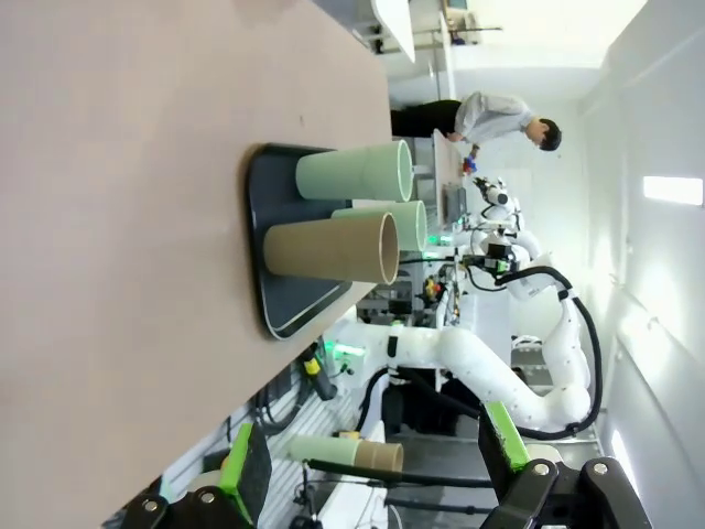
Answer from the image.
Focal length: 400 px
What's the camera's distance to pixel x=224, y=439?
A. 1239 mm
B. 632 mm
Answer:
B
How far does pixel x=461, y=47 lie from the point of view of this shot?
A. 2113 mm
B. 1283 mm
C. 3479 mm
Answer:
C
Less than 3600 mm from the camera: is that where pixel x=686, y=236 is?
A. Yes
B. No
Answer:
A
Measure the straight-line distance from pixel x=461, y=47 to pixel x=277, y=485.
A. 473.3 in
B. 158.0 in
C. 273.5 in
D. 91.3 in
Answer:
B
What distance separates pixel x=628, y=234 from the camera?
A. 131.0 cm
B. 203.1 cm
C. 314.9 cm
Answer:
C
